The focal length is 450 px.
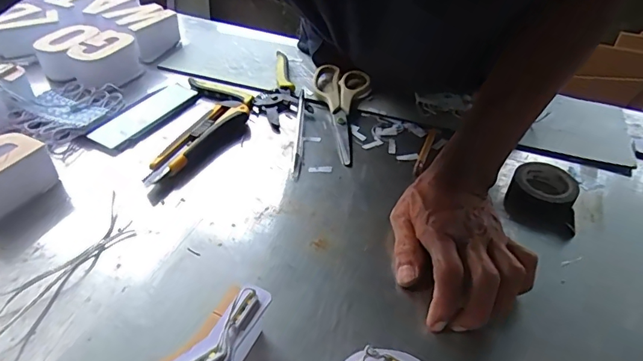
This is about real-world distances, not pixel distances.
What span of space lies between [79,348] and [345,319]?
0.635 ft

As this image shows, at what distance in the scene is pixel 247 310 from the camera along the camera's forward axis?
0.956ft

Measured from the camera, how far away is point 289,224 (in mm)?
417

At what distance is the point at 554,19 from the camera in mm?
395

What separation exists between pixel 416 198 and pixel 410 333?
111 mm

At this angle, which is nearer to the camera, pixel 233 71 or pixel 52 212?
pixel 52 212

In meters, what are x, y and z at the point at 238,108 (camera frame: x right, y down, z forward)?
(-0.097, -0.085, 0.529)

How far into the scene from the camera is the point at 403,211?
1.281 feet

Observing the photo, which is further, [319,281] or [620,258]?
[620,258]

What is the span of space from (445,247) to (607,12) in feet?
0.812

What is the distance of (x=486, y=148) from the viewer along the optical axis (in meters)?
0.411

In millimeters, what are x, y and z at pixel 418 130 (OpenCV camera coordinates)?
(114, -59, 532)

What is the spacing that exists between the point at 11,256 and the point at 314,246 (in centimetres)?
26.1

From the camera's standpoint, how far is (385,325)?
0.350 m

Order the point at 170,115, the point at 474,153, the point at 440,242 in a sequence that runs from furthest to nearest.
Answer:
the point at 170,115, the point at 474,153, the point at 440,242

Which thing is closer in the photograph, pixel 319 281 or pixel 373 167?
pixel 319 281

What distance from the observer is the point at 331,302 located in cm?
35.2

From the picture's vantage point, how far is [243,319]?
0.287 meters

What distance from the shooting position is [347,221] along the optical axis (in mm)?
422

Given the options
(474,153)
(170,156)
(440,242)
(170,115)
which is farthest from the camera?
(170,115)

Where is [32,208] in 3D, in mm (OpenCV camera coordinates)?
(-273, 27, 427)

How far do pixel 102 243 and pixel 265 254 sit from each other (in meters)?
0.141

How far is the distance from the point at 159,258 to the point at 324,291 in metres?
0.144
